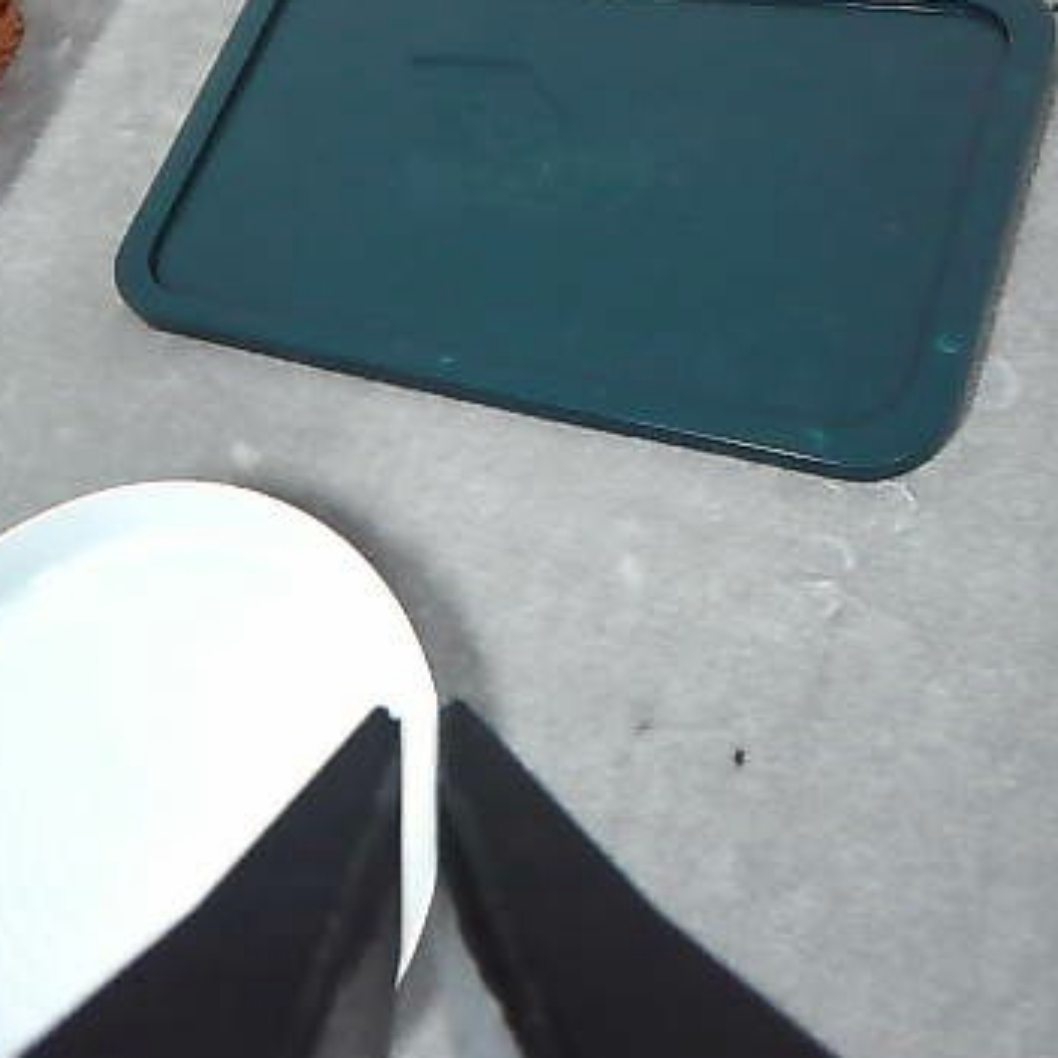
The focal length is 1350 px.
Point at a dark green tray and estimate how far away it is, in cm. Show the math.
Location: (679, 203)
Edge pixels: (206, 83), (1001, 244)
Span in pixels = √((1001 - 206)² + (244 - 83)²) = 811 px
Physical span ≈ 26.2 cm
Depth = focal length × physical span / span in pixels = 1350 × 26.2 / 811 = 43.6 cm
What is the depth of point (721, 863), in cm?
31.8
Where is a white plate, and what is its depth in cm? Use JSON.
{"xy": [103, 700], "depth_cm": 38.0}
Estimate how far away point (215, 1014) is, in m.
0.075
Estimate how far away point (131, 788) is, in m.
0.366
